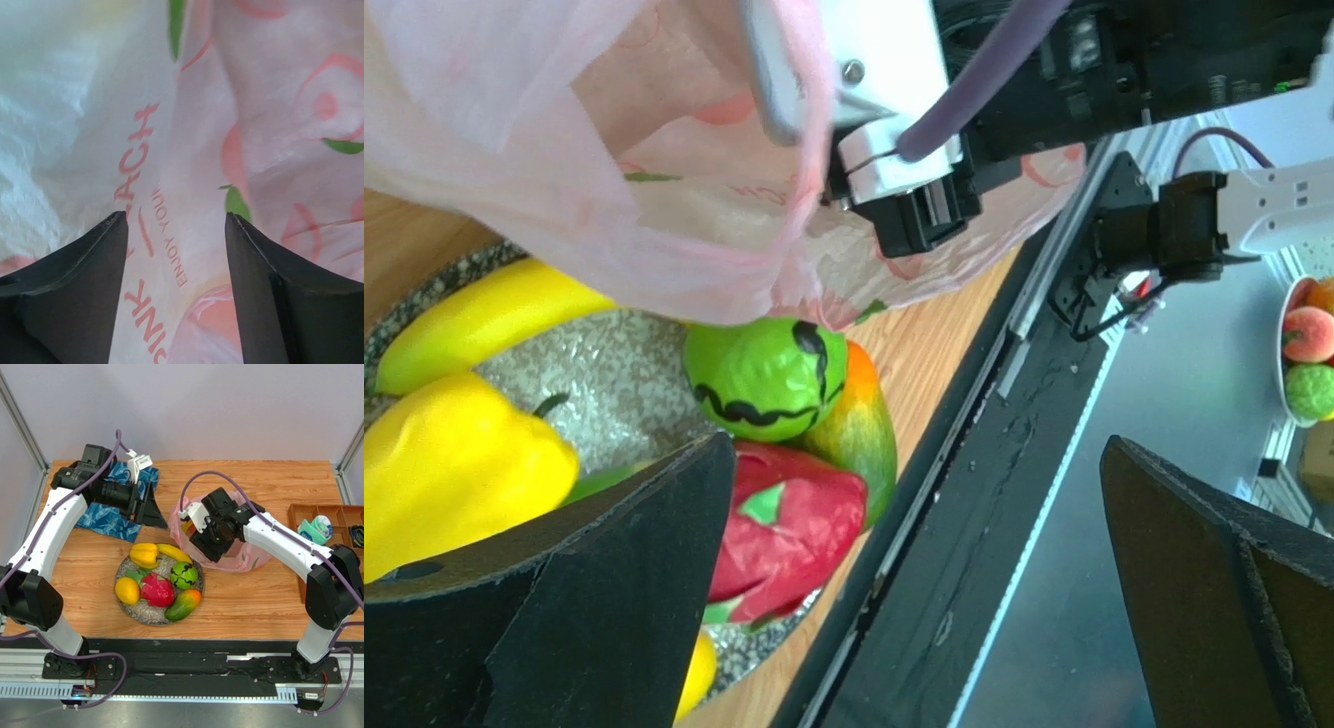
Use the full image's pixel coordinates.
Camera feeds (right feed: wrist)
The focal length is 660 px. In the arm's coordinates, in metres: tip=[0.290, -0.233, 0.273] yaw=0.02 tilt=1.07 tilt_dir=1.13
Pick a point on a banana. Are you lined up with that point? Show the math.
Banana: pixel (476, 320)
Where the gripper would land, going straight down: (613, 412)
Error right in the image ~ -0.065 m
Error up in the image ~ 0.041 m
Image right, in the arm's axes = (cos(yaw), sin(yaw)) = (cos(0.02), sin(0.02)) = (1.000, 0.020)
Image up, in the arm's axes = (-sin(yaw), cos(yaw)) = (-0.020, 1.000)
Move = error right * image right + error up * image up = -0.065 * (1.000, 0.020) + 0.041 * (-0.020, 1.000) = (-0.066, 0.040) m
Goal = tip + move = (0.290, -0.233) + (-0.066, 0.040) = (0.224, -0.193) m
Length of the move = sqrt((-0.066)**2 + 0.040**2) = 0.077 m
Lined up (within 0.02 m)? 0.077 >= 0.02, so no
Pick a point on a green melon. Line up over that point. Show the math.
Green melon: pixel (765, 376)
Where the gripper would land, going straight down: (613, 412)
Error right in the image ~ 0.043 m
Error up in the image ~ 0.020 m
Image right, in the arm's axes = (cos(yaw), sin(yaw)) = (cos(0.02), sin(0.02)) = (1.000, 0.020)
Image up, in the arm's axes = (-sin(yaw), cos(yaw)) = (-0.020, 1.000)
Move = error right * image right + error up * image up = 0.043 * (1.000, 0.020) + 0.020 * (-0.020, 1.000) = (0.043, 0.021) m
Goal = tip + move = (0.290, -0.233) + (0.043, 0.021) = (0.333, -0.212) m
Length of the move = sqrt(0.043**2 + 0.021**2) = 0.048 m
Already lined up (within 0.02 m)? 0.048 >= 0.02, so no
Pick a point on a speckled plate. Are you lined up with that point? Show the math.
Speckled plate: pixel (591, 371)
Where the gripper would land, going straight down: (613, 412)
Error right in the image ~ -0.011 m
Error up in the image ~ 0.021 m
Image right, in the arm's axes = (cos(yaw), sin(yaw)) = (cos(0.02), sin(0.02)) = (1.000, 0.020)
Image up, in the arm's axes = (-sin(yaw), cos(yaw)) = (-0.020, 1.000)
Move = error right * image right + error up * image up = -0.011 * (1.000, 0.020) + 0.021 * (-0.020, 1.000) = (-0.011, 0.021) m
Goal = tip + move = (0.290, -0.233) + (-0.011, 0.021) = (0.279, -0.212) m
Length of the move = sqrt((-0.011)**2 + 0.021**2) = 0.024 m
Lined up (within 0.02 m)? 0.024 >= 0.02, so no
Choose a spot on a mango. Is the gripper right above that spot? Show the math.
Mango: pixel (859, 432)
Where the gripper would land, going straight down: (613, 412)
Error right in the image ~ 0.121 m
Error up in the image ~ -0.011 m
Image right, in the arm's axes = (cos(yaw), sin(yaw)) = (cos(0.02), sin(0.02)) = (1.000, 0.020)
Image up, in the arm's axes = (-sin(yaw), cos(yaw)) = (-0.020, 1.000)
Move = error right * image right + error up * image up = 0.121 * (1.000, 0.020) + (-0.011) * (-0.020, 1.000) = (0.121, -0.009) m
Goal = tip + move = (0.290, -0.233) + (0.121, -0.009) = (0.411, -0.242) m
Length of the move = sqrt(0.121**2 + (-0.009)**2) = 0.121 m
Lined up (within 0.02 m)? 0.121 >= 0.02, so no
